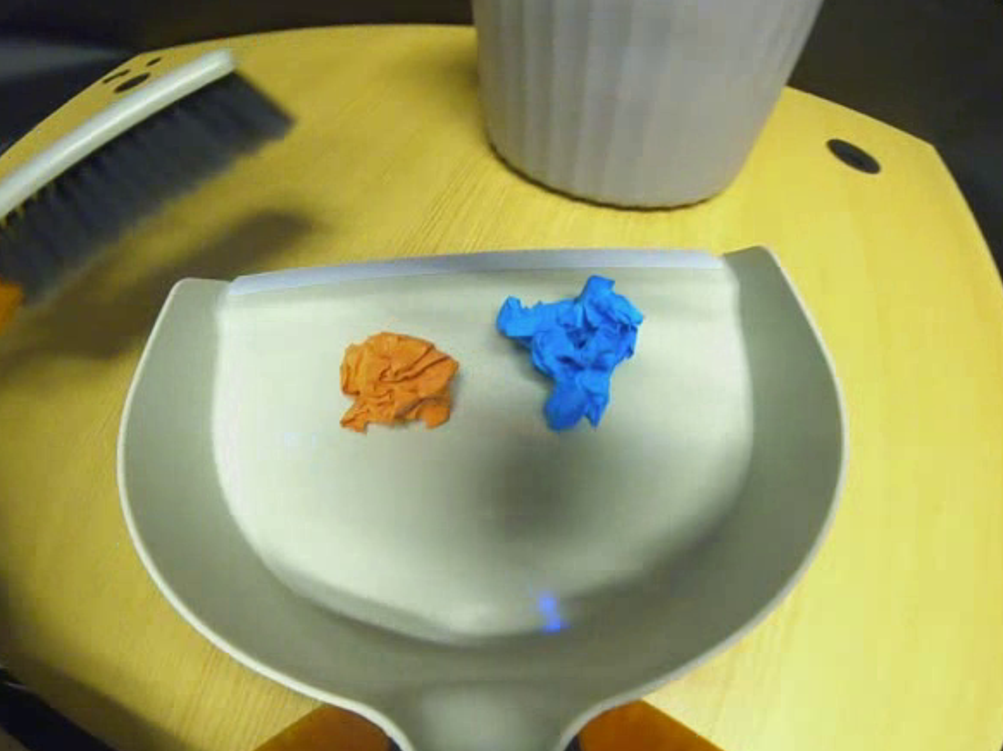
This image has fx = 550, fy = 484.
- If a horizontal line swept up the image from its bottom edge, which would it touch first, the crumpled blue paper scrap located at (574, 345) or the white dustpan?
A) the crumpled blue paper scrap
B) the white dustpan
- B) the white dustpan
- Which direction, as seen by the camera, would carry the crumpled blue paper scrap located at (574, 345) away from the crumpled orange paper scrap located at (395, 379) rather than toward it: left or right?
A) left
B) right
- B) right
- Which way, right or left in the camera's view, would the crumpled blue paper scrap located at (574, 345) move if kicked on the side turned toward the crumpled orange paper scrap located at (395, 379)?
A) left
B) right
- B) right
